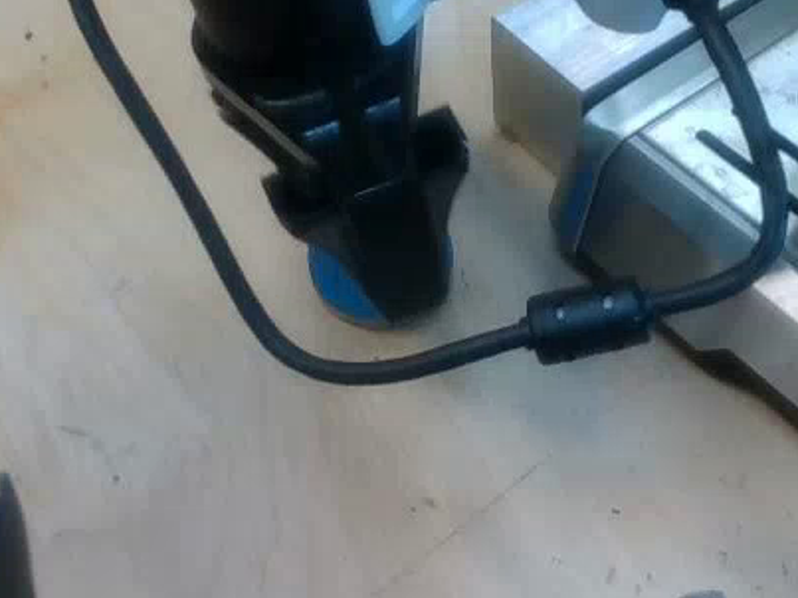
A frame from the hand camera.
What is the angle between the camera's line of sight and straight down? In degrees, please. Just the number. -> 38
